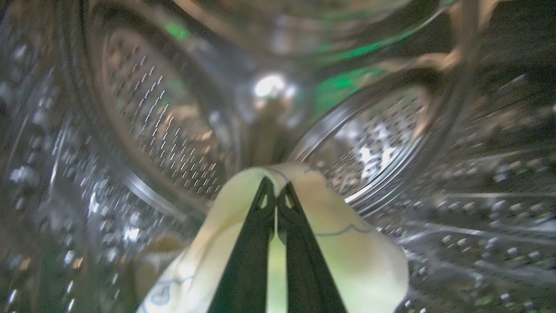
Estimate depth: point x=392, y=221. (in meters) 0.288
